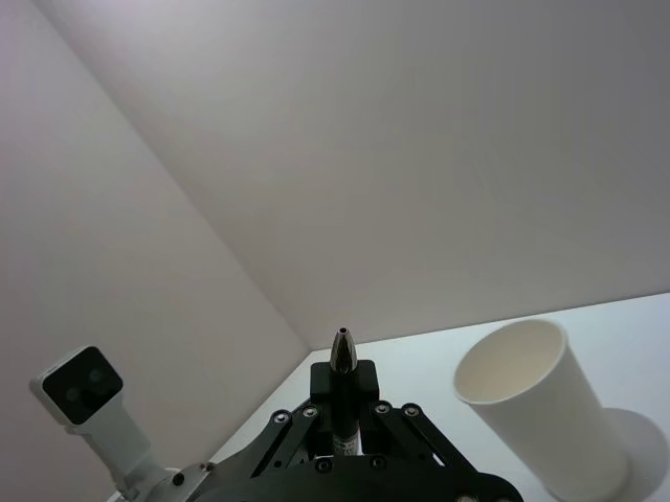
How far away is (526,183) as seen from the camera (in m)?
0.44

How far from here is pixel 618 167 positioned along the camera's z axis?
1.238 feet

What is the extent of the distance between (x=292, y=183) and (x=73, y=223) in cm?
41.4

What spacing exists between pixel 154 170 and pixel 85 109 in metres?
0.17

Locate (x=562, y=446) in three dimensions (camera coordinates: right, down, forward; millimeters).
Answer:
(150, 127, 266)

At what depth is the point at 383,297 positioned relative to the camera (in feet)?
2.29

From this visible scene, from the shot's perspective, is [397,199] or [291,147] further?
[291,147]

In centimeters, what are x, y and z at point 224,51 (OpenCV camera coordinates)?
(-15.5, -28.8, 58.9)

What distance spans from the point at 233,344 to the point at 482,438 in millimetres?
574

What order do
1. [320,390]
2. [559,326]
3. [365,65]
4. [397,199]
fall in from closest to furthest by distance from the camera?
[320,390]
[559,326]
[365,65]
[397,199]

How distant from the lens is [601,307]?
1.478 ft

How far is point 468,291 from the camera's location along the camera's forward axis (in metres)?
0.57

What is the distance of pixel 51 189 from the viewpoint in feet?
2.40

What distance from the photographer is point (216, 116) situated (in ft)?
2.23

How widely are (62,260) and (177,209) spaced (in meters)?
0.23

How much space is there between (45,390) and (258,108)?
47.0 cm

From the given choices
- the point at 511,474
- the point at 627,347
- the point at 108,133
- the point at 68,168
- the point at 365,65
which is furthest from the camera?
the point at 108,133

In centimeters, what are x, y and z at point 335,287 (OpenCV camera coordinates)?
(0.6, 6.6, 76.6)

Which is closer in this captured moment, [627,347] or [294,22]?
[627,347]

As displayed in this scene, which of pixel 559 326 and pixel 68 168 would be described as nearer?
pixel 559 326

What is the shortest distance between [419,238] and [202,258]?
0.49 metres

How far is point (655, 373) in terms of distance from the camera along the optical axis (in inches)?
13.43

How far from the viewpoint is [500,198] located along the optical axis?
465 mm
